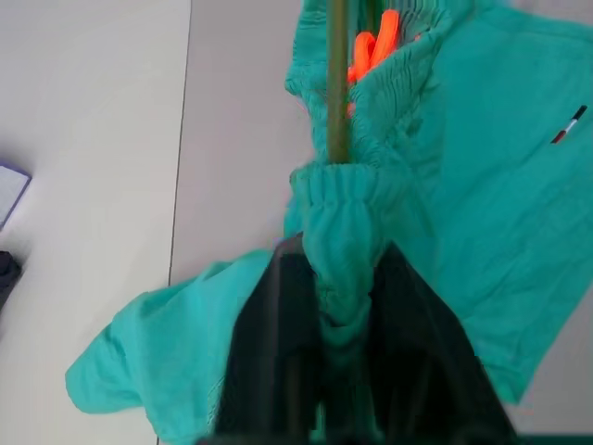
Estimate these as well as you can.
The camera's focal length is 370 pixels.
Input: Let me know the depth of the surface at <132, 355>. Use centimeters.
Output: 24.0
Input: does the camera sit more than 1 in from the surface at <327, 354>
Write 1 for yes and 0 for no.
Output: 1
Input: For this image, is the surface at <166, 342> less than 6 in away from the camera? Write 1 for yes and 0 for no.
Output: 0
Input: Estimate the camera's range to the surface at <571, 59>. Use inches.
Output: 9.3
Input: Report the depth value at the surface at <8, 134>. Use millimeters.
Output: 438
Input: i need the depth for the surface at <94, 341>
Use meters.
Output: 0.269
